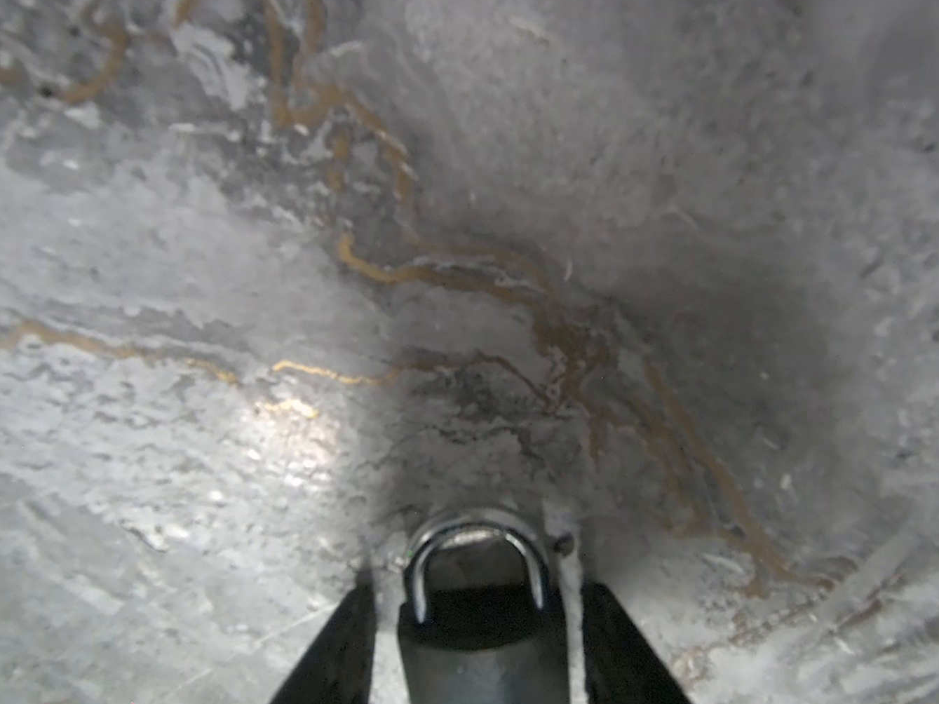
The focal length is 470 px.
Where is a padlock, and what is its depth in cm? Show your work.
Location: (481, 639)
Opposite edges: (399, 645), (565, 617)
Apparent span = √((565 - 399)² + (645 - 617)²) = 168 px
Actual span ≈ 3.2 cm
Distance from the camera = focal length · actual span / apparent span = 470 · 3.2 / 168 = 9.0 cm
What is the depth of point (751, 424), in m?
0.09
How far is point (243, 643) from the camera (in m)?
0.10
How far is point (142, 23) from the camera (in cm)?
6.4
